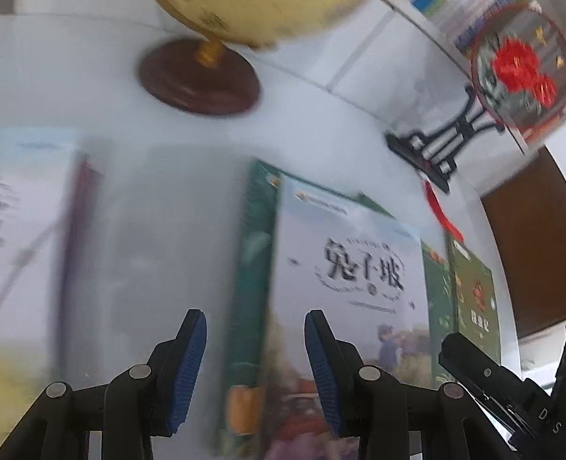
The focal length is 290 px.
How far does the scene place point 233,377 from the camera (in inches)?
6.03

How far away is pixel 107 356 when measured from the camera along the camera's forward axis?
0.126 meters

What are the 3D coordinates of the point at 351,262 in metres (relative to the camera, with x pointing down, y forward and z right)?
(0.026, 0.235, 0.057)

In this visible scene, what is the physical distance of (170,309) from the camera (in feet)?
0.520

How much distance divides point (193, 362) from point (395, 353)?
0.180 meters

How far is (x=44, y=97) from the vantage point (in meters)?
0.169

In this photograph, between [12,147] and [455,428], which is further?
[12,147]

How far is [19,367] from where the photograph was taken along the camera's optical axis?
0.222ft

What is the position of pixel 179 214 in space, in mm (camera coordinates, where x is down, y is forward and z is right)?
(-11, 191, -71)

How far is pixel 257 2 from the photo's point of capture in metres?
0.142

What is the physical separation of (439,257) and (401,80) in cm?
27.3

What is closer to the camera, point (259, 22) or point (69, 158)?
point (69, 158)

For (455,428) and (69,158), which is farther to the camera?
(69,158)

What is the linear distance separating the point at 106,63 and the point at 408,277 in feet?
1.214

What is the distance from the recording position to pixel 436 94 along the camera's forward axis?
1.323 ft

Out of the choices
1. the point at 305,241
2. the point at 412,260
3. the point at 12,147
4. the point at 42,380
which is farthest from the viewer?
the point at 412,260

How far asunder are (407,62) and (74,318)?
49.1cm

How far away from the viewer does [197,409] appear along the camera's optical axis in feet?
0.451

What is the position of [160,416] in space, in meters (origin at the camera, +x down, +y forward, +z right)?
(0.049, 0.060, -0.031)

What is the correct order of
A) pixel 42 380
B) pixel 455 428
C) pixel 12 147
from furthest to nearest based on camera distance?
pixel 12 147, pixel 42 380, pixel 455 428

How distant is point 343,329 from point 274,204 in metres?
0.109

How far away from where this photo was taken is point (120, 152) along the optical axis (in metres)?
0.188
